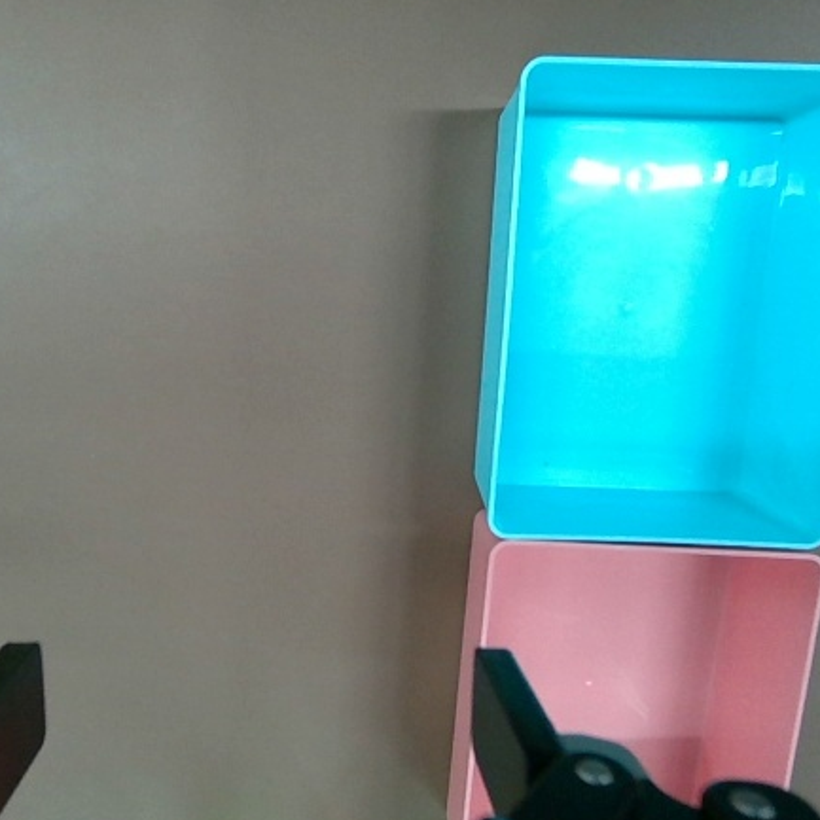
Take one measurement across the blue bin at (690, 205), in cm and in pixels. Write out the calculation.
True size ≈ 32.3 cm
Edges: (669, 542), (703, 63)
Apparent size = sqrt((703 - 669)^2 + (542 - 63)^2) = 480 px
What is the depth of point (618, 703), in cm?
64.0
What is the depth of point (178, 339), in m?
0.596
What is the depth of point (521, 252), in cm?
58.2
